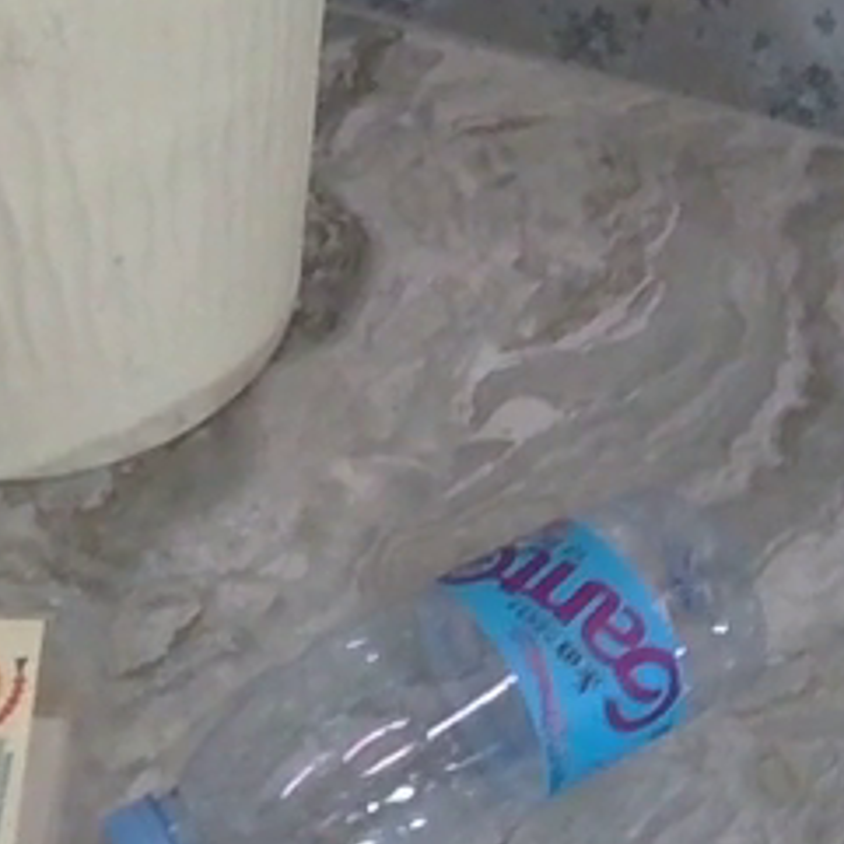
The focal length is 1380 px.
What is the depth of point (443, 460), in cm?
50.9
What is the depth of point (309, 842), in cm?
37.9
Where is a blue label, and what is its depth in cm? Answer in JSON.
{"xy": [569, 618], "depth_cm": 38.0}
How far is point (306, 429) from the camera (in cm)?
51.9
